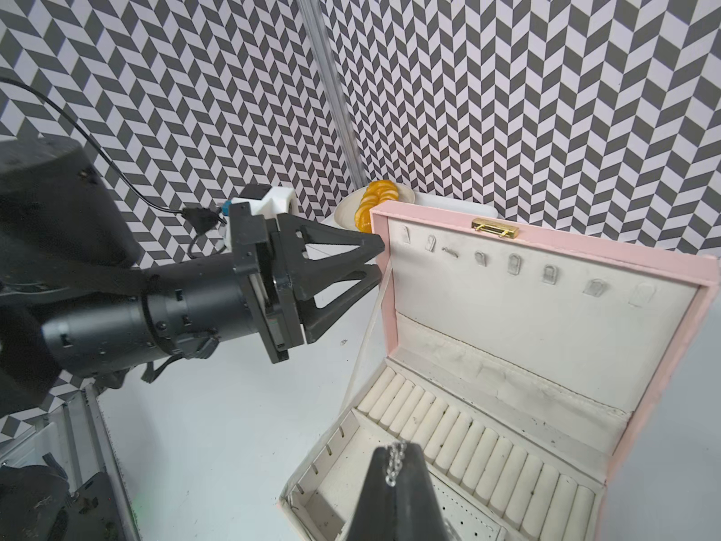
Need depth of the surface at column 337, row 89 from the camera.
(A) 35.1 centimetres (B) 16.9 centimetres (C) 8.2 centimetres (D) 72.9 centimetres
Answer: D
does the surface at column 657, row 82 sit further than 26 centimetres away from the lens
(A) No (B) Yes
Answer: B
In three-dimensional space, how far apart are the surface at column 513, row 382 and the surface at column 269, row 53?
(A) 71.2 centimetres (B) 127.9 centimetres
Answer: A
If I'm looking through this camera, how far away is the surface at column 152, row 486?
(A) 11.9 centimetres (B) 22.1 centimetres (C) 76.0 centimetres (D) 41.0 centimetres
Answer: D
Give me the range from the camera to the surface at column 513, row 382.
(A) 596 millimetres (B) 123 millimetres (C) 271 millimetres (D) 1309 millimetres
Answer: C
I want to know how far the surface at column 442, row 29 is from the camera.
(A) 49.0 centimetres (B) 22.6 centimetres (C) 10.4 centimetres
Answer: A
